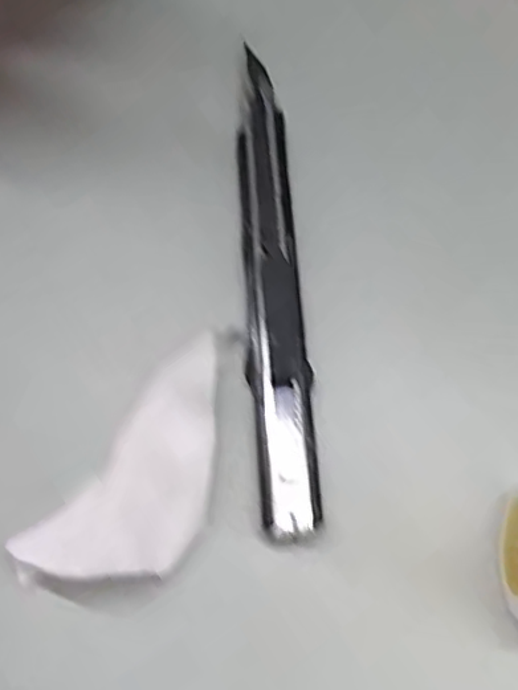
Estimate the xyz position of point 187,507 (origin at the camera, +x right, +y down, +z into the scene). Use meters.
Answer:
(-0.017, 0.039, 0.182)

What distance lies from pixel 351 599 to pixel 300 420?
1.78 inches

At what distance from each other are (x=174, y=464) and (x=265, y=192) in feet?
0.27

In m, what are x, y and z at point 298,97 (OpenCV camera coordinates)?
(0.012, -0.076, 0.224)

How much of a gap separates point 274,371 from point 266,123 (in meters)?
0.08

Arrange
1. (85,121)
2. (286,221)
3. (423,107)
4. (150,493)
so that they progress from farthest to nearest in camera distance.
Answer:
(85,121)
(423,107)
(286,221)
(150,493)

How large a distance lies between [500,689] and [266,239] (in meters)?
0.13

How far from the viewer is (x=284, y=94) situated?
22.4 cm

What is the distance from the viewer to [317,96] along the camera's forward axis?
0.742ft

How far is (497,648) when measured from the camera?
182 mm

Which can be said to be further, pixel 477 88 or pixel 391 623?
pixel 477 88

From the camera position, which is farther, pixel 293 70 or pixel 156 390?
pixel 293 70

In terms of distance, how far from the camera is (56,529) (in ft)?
0.58

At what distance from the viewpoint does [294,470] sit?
0.19 meters

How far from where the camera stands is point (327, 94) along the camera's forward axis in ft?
0.74

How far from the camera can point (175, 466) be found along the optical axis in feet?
0.59

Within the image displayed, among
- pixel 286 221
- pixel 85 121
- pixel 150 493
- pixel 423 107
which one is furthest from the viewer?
pixel 85 121

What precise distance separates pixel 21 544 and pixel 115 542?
0.02m

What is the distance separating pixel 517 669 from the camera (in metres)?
0.18

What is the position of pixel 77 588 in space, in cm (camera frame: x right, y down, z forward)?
(-4.4, 5.9, 18.5)

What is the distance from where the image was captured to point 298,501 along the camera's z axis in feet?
0.61

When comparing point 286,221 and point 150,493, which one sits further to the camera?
point 286,221
